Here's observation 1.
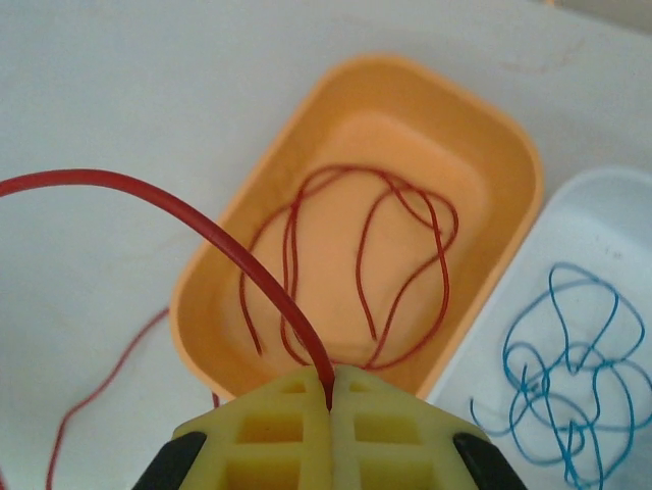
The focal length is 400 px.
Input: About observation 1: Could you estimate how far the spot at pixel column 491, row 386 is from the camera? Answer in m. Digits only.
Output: 0.292
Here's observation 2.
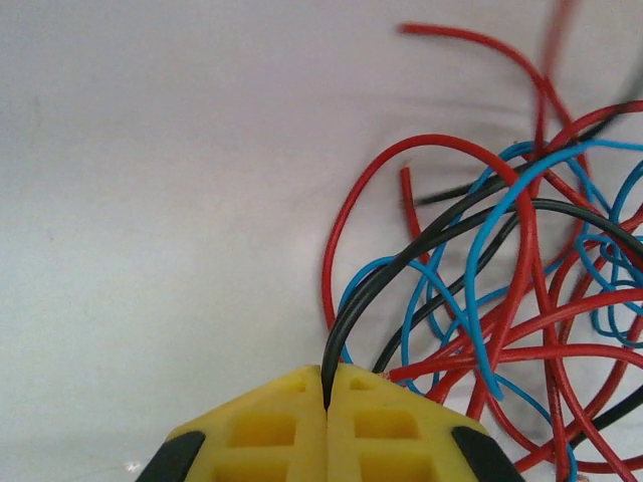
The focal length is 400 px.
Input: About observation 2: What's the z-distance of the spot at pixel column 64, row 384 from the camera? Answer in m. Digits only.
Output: 0.111
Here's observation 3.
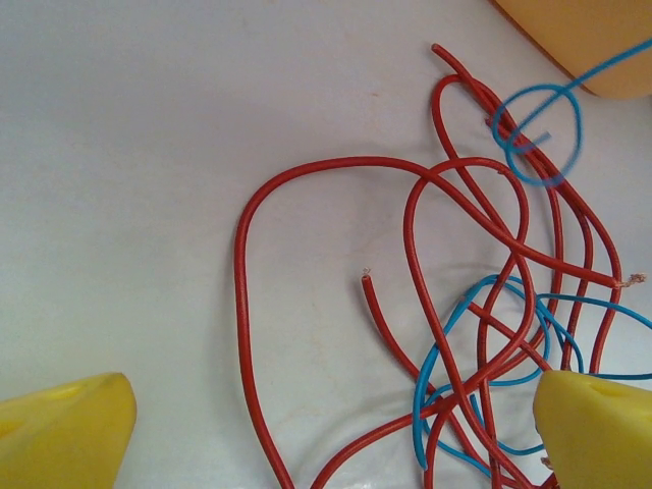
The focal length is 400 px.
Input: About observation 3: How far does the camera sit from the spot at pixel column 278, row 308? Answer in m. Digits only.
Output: 0.123
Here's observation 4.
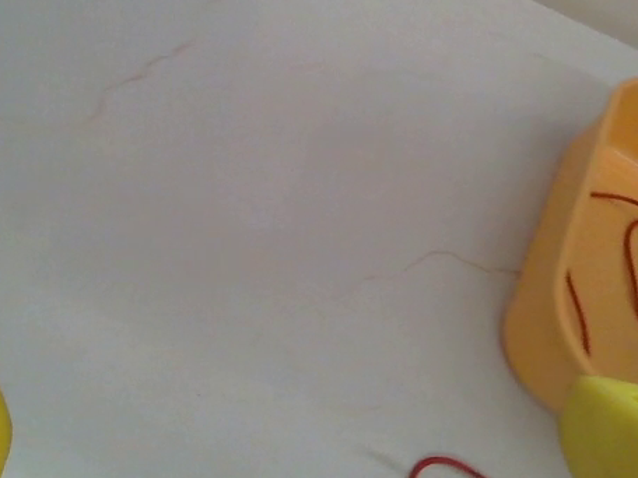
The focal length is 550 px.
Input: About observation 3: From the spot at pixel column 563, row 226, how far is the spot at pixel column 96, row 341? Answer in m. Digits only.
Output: 0.196
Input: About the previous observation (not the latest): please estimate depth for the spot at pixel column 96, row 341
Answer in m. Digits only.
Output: 0.100
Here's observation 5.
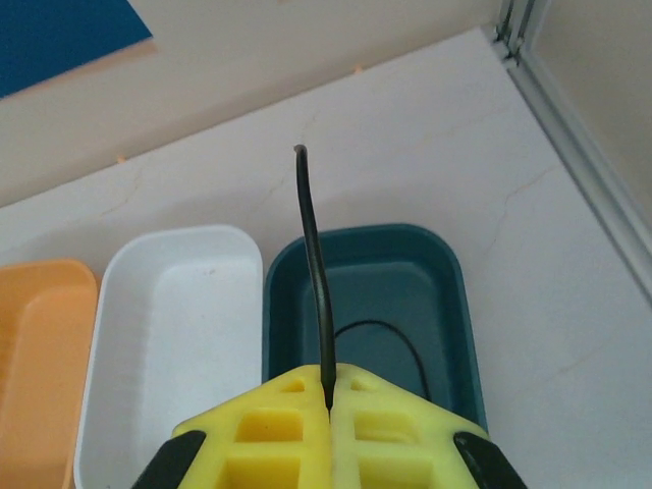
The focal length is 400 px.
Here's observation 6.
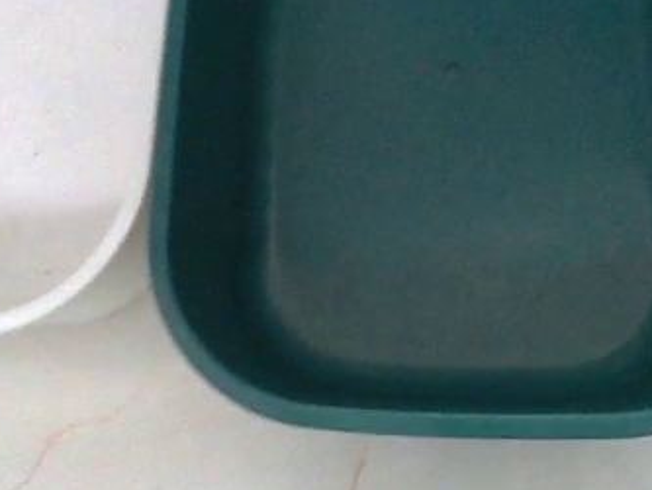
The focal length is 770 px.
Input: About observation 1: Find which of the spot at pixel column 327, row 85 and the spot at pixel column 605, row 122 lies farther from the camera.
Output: spot at pixel column 605, row 122
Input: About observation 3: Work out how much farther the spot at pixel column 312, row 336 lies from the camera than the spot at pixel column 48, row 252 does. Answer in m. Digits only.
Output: 0.030
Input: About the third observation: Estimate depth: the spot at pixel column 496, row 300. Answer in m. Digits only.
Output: 0.166
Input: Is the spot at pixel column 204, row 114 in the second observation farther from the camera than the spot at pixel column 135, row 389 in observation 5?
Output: nope
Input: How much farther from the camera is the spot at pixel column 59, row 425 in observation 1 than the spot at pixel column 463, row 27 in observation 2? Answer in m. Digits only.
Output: 0.157
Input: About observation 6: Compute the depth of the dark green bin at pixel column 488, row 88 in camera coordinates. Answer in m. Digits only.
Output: 0.267
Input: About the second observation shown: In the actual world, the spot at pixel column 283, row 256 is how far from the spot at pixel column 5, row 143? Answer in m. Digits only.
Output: 0.086
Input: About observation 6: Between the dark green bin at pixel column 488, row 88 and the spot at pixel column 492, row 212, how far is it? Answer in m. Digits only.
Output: 0.045
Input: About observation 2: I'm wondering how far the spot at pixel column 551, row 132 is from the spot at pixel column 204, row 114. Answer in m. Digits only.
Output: 0.125
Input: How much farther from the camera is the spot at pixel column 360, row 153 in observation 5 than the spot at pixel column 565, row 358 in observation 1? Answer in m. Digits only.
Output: 0.154
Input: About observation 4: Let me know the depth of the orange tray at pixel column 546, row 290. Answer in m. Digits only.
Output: 0.287
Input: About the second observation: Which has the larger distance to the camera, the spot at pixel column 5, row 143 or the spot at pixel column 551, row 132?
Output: spot at pixel column 551, row 132
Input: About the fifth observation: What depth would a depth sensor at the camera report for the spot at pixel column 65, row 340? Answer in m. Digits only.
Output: 0.439
